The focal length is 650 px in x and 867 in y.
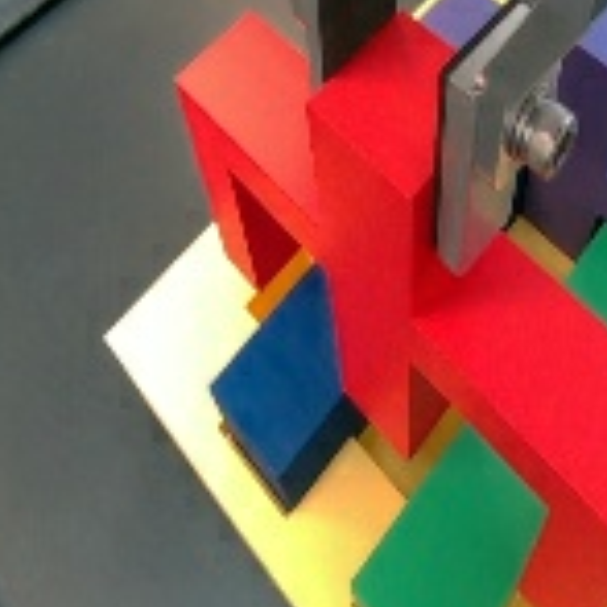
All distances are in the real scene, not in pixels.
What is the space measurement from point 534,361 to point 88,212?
29.1cm

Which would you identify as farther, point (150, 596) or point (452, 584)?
point (150, 596)

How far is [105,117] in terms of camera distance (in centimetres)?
40.0

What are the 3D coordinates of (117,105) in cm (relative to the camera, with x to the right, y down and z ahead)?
(-11.1, -9.0, 40.3)

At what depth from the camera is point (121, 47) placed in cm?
42.2

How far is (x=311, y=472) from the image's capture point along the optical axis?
22.9 cm

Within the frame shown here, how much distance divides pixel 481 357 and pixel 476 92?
0.05 meters

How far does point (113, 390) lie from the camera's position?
327mm

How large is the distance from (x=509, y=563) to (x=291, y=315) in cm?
9.7

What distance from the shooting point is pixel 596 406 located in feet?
0.45

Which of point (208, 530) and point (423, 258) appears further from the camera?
point (208, 530)

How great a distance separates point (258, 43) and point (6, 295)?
22.2 cm

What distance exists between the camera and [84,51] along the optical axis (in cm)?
42.6

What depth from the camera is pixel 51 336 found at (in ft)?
1.13

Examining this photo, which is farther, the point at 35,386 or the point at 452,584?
the point at 35,386

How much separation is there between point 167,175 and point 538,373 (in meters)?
0.28

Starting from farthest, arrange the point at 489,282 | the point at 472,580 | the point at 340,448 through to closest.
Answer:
1. the point at 340,448
2. the point at 472,580
3. the point at 489,282

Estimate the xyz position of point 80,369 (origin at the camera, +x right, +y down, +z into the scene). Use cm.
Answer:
(-11.0, 2.5, 33.4)

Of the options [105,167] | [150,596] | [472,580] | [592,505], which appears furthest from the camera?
[105,167]

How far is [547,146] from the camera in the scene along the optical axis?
110 mm

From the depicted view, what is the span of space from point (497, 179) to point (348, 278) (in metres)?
0.06

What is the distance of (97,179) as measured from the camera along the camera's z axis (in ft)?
1.25

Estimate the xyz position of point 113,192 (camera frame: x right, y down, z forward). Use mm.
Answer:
(-106, -47, 376)
